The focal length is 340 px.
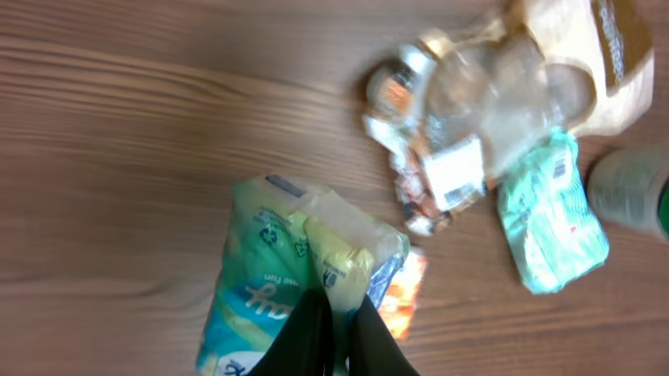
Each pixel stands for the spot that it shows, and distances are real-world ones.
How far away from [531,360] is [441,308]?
12.1cm

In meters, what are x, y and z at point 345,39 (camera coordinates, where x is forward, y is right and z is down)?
(0.240, 0.007, -0.106)

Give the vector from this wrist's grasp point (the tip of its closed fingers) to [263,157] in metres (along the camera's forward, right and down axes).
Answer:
(0.155, -0.052, -0.057)

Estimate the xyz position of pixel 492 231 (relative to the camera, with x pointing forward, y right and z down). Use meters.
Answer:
(0.293, 0.136, 0.037)

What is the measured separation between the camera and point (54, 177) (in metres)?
0.23

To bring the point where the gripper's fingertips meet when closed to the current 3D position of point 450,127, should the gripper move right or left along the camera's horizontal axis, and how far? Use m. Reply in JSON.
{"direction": "right", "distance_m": 0.076}

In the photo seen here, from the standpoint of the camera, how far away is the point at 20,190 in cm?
23.4

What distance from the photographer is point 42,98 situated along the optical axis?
223 millimetres

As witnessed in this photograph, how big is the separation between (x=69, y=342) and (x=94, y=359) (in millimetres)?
24

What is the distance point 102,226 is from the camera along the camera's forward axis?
0.25m

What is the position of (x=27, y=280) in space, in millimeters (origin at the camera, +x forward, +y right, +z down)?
(249, -229, 68)

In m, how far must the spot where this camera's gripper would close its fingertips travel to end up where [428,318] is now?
0.24

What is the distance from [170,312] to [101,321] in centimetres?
5.2

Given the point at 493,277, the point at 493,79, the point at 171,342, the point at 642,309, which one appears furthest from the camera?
the point at 642,309

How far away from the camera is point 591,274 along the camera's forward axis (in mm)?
318

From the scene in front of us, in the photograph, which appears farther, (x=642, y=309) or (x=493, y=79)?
(x=642, y=309)

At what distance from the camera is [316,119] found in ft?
0.82

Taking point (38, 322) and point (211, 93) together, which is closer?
point (211, 93)

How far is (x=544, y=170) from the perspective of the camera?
259 millimetres

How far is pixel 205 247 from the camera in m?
0.26

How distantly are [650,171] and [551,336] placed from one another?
0.18 meters

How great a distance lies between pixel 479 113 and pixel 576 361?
29.5 cm

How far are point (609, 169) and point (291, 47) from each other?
27.1cm

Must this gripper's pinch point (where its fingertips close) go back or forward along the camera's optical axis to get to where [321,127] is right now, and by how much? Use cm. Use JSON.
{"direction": "forward", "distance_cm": 15.7}

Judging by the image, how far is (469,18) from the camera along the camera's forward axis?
24.8 cm

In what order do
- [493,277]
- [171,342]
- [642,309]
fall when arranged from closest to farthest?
1. [171,342]
2. [493,277]
3. [642,309]

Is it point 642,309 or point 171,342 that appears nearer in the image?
point 171,342
